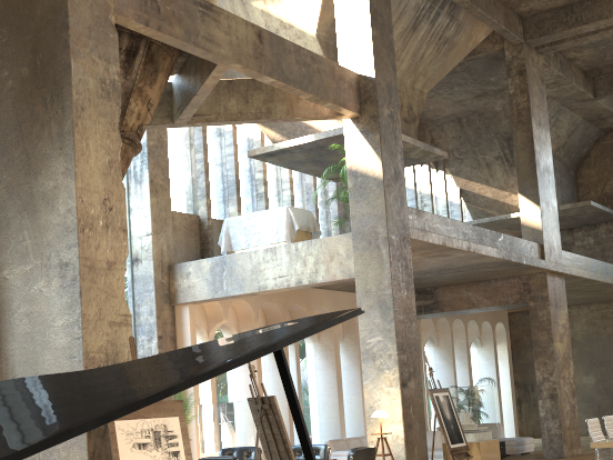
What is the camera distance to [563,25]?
21.1 m

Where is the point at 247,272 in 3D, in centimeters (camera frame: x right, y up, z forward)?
(-100, -72, 1627)

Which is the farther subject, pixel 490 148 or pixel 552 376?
pixel 490 148

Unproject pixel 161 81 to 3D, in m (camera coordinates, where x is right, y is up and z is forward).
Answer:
(-1.87, 1.90, 12.61)

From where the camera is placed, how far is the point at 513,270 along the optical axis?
20.0 metres

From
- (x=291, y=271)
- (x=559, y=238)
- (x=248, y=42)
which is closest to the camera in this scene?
(x=248, y=42)

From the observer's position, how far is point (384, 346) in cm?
1428

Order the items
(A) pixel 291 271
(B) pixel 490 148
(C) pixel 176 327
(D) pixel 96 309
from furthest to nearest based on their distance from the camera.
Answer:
(B) pixel 490 148 → (C) pixel 176 327 → (A) pixel 291 271 → (D) pixel 96 309

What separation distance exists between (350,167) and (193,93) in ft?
9.26

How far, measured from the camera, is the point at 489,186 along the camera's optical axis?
28.1 meters

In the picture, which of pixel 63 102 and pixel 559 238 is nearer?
pixel 63 102

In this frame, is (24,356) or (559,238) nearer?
(24,356)

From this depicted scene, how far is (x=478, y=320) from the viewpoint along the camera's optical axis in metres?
27.7

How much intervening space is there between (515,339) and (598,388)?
9.37 feet

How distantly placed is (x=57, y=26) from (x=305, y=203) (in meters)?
13.3

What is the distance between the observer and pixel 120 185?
8.84 metres

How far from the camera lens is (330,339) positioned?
21.0 m

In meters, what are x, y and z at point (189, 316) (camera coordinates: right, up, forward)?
(-2.06, -1.51, 16.98)

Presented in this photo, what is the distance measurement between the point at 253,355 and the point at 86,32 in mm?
7630

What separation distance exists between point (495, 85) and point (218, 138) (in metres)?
35.6

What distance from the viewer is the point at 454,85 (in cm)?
2401

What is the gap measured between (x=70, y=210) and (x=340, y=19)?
316 inches

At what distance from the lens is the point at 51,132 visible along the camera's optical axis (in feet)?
28.2
